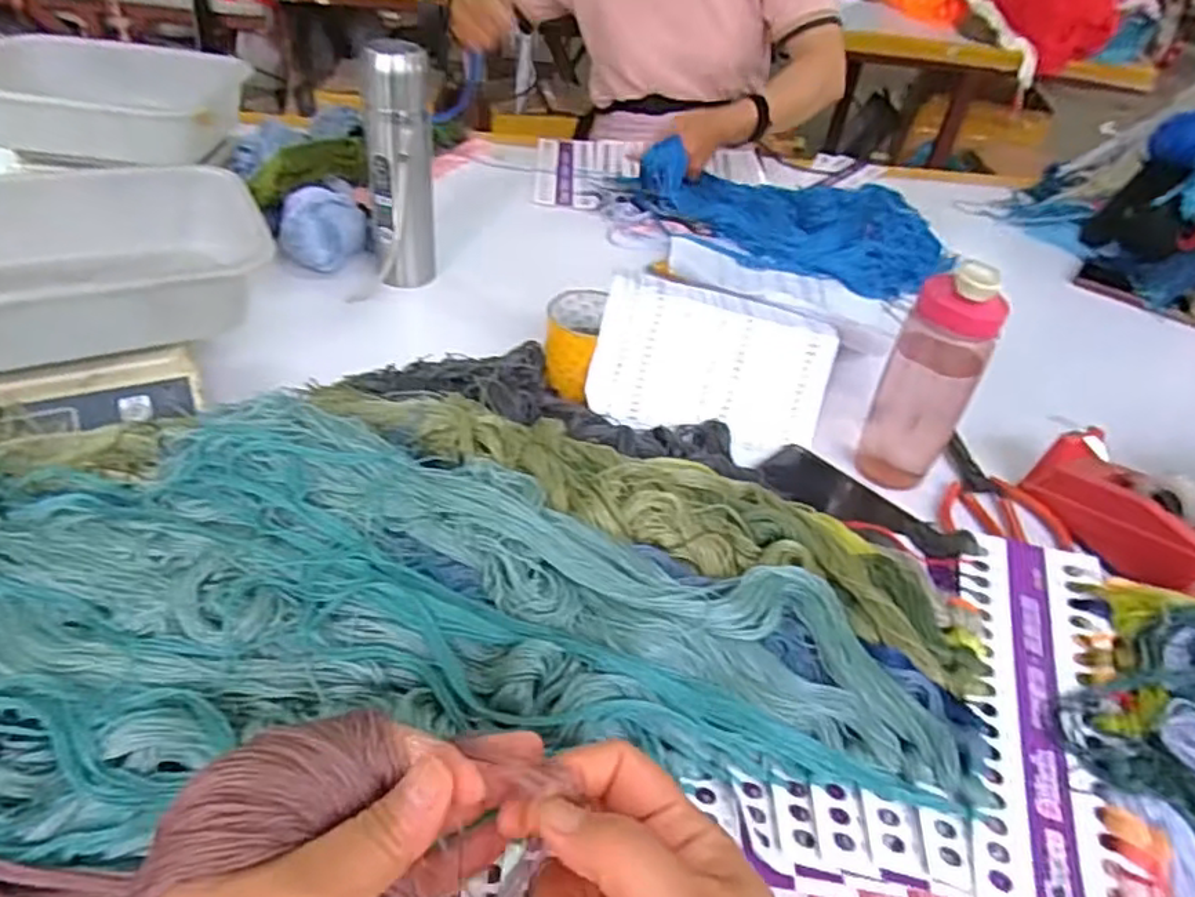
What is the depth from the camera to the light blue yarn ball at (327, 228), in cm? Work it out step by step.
Edge pixels: (277, 228), (367, 228)
Actual span across the line of sight ≈ 9.8 cm
Span in the image = 367 − 277 = 90 px
Focal length ≈ 780 px
Distance from the camera = focal length × actual span / span in the image = 780 × 9.8 / 90 = 84.9 cm
